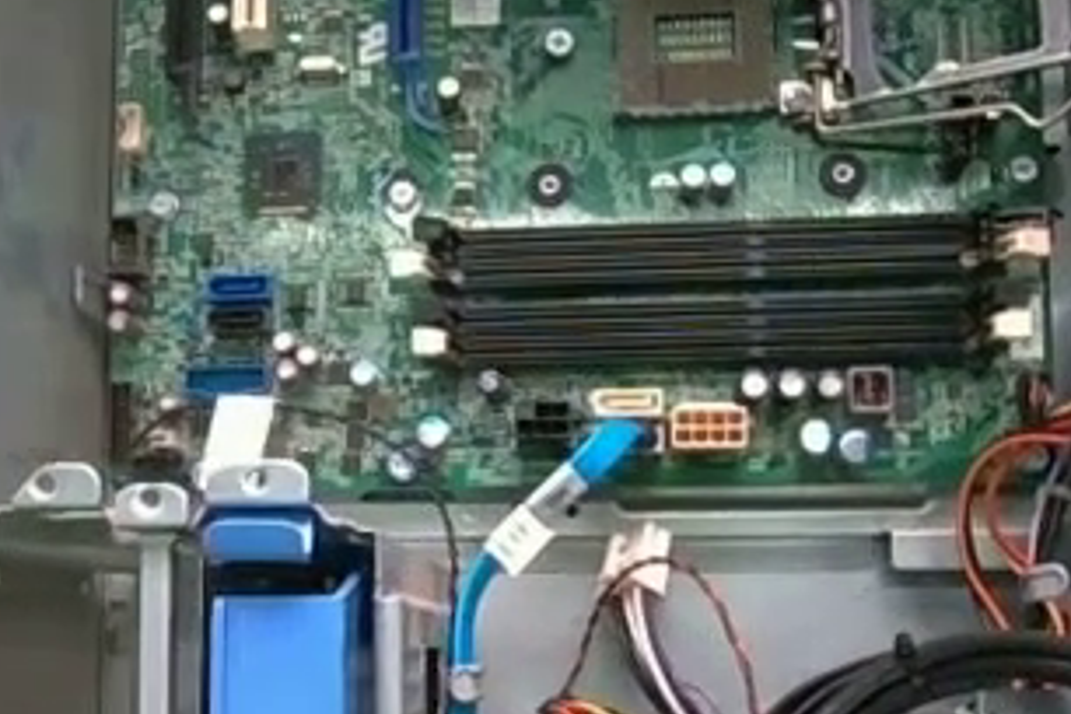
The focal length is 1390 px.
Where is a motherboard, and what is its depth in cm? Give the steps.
Location: (582, 12)
Edges: (124, 80), (1058, 80)
Span in pixels = 1058 - 124 = 934 px
True span ~ 24.3 cm
Distance from the camera = focal length * true span / span in pixels = 1390 * 24.3 / 934 = 36.2 cm
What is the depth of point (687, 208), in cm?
36.1
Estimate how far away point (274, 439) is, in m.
0.37
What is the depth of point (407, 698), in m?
0.24
